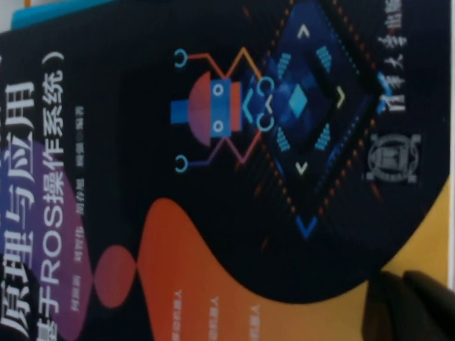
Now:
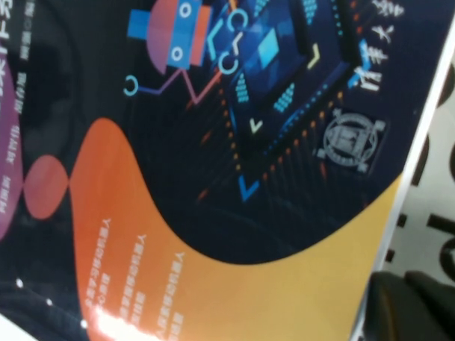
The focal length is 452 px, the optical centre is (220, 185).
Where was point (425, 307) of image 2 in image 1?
on the gripper
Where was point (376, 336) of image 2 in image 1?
on the gripper
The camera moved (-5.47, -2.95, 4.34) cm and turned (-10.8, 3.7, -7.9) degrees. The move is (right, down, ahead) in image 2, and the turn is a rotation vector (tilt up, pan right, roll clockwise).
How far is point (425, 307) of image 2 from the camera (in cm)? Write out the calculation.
Match in image 1: it moves with the camera, so can't triangulate
Estimated depth ≈ 9.5 cm
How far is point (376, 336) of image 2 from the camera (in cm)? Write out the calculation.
Match in image 1: it moves with the camera, so can't triangulate
Estimated depth ≈ 10.8 cm
